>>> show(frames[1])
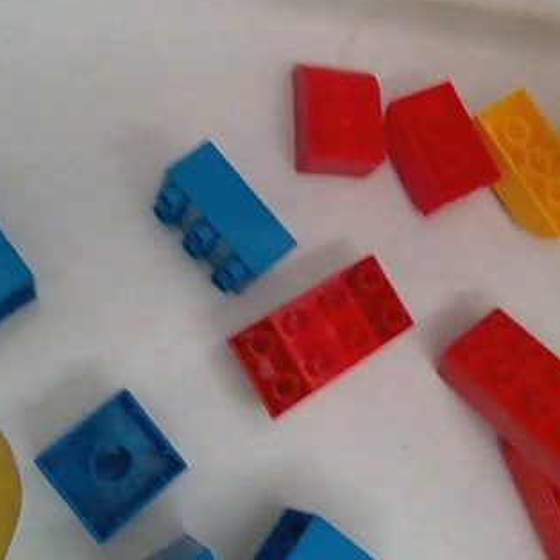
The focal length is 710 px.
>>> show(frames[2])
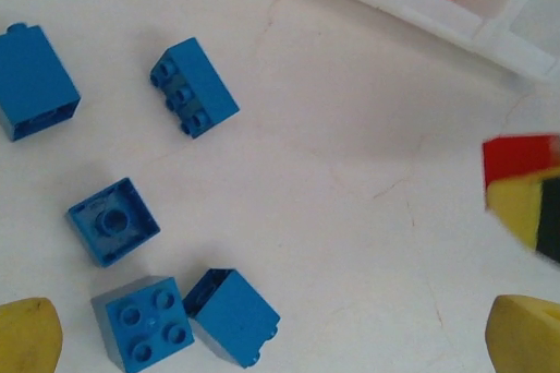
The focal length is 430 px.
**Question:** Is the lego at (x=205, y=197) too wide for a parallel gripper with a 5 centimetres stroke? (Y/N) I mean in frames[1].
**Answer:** N

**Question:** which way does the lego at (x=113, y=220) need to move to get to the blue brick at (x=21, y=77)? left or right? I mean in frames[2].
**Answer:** left

